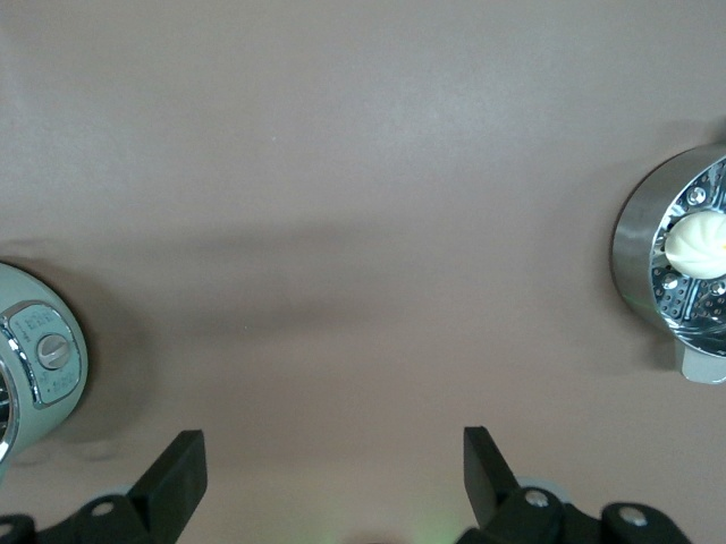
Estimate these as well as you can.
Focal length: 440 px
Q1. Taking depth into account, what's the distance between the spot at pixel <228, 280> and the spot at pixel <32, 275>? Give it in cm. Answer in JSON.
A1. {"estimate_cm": 25.5}

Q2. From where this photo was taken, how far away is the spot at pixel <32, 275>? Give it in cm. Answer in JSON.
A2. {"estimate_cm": 55.9}

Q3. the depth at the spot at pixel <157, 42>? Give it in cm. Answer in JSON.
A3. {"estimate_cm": 48.8}

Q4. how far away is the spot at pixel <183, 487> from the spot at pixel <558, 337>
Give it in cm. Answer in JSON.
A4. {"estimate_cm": 52.8}

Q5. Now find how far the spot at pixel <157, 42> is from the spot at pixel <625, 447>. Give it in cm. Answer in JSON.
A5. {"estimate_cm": 78.4}

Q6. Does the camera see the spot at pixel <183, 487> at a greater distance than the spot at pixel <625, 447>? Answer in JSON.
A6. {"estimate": false}

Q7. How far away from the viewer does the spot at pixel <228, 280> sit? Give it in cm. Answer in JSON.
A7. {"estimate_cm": 55.5}

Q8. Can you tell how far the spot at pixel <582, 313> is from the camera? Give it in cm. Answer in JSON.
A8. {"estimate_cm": 55.5}

